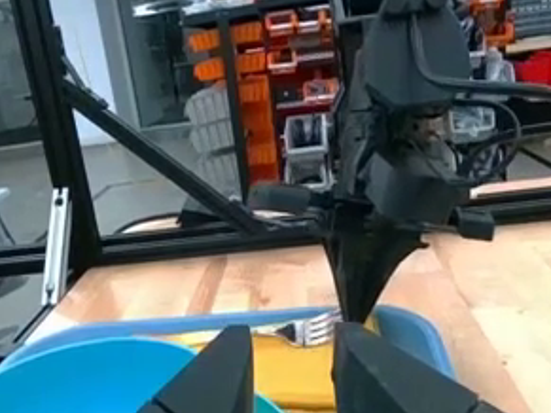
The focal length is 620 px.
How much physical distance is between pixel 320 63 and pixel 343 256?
2.03 meters

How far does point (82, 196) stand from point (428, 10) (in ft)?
1.65

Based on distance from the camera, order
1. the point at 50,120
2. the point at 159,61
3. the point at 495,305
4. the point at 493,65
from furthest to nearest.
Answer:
1. the point at 159,61
2. the point at 493,65
3. the point at 50,120
4. the point at 495,305

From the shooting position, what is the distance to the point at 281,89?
99.28 inches

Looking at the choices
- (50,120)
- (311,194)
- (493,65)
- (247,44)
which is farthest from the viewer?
(247,44)

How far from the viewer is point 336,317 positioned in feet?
1.67

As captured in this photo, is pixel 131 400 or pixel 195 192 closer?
pixel 131 400

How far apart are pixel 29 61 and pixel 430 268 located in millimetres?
503

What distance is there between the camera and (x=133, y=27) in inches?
199.84

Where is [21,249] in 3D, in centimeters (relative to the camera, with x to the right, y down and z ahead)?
(-34.7, 5.8, 81.0)

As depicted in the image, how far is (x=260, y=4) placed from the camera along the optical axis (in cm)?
247.3

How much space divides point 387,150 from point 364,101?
44mm

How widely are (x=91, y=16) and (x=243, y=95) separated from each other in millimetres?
2966

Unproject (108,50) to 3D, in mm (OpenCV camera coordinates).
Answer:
(-1400, -1302, 5107)

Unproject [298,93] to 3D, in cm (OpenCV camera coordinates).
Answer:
(8.4, -44.6, 248.9)

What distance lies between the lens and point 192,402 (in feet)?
0.24

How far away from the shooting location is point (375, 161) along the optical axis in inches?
16.16

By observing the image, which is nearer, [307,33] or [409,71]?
[409,71]

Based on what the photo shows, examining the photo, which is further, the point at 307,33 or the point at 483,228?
the point at 307,33

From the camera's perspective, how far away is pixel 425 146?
40.2 centimetres

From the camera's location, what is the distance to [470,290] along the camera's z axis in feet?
1.87

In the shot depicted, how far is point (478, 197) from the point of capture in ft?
2.58
